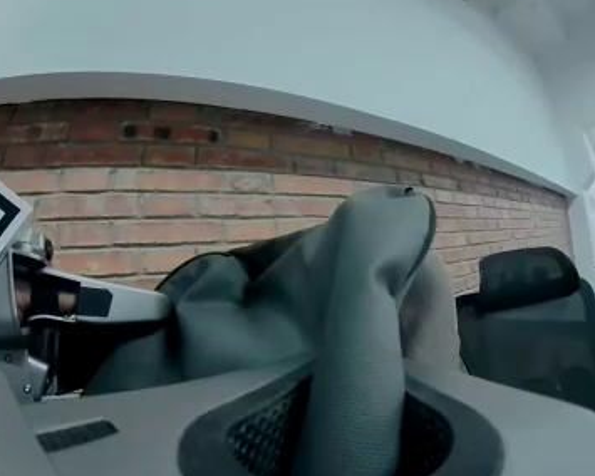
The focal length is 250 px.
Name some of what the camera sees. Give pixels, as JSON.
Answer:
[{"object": "padded grey strap", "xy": [364, 300]}]

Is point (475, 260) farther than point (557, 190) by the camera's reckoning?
No

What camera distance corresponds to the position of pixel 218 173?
59.1 centimetres

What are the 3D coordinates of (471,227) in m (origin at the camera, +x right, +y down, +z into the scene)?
(0.725, -0.044, 0.903)

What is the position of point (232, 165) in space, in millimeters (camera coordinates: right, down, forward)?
(-160, -173, 604)

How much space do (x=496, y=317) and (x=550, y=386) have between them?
248 millimetres

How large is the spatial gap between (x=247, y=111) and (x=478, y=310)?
845 mm

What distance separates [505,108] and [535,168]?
0.403m

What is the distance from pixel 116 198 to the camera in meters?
0.508

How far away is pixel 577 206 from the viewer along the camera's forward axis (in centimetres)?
150.7

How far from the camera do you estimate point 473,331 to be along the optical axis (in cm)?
57.9

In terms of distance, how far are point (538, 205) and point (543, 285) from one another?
1.269 metres

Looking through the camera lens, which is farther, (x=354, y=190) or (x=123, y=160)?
(x=354, y=190)

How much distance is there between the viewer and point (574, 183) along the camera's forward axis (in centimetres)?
143.9

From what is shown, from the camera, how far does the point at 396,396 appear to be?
74 mm

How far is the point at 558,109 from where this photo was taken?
4.970ft

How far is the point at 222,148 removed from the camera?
1.966ft

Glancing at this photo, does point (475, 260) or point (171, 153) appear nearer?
point (171, 153)
